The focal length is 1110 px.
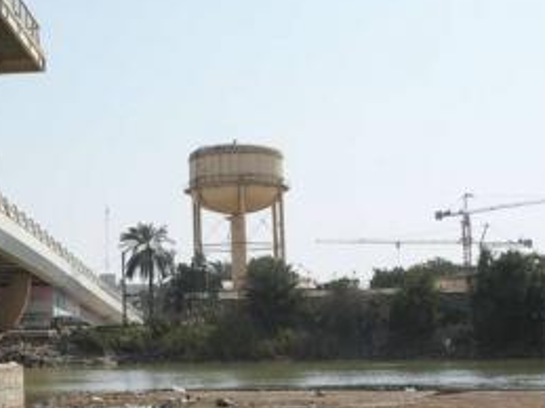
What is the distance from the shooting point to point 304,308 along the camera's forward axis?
80.2m

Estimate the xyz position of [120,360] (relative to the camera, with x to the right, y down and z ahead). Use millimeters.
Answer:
(-10808, 11200, 78362)

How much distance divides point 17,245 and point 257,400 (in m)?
32.3

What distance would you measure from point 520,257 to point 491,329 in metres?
5.14

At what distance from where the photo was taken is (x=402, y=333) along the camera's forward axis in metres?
77.9

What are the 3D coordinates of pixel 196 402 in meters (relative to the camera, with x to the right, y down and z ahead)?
(-2.23, 5.84, 32.43)

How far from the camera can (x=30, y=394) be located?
40.8 meters

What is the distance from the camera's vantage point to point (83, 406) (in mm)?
32240

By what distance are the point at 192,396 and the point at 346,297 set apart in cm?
4564

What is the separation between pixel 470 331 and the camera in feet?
254

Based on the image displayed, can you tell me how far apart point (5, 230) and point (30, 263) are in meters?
9.32

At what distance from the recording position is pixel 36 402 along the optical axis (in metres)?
35.1

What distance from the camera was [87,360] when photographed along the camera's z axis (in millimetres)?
76827

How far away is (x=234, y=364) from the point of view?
71.8 m

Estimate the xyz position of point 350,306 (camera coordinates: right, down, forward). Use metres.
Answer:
(5.39, 7.27, 79.96)

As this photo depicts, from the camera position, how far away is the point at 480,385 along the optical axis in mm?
39413
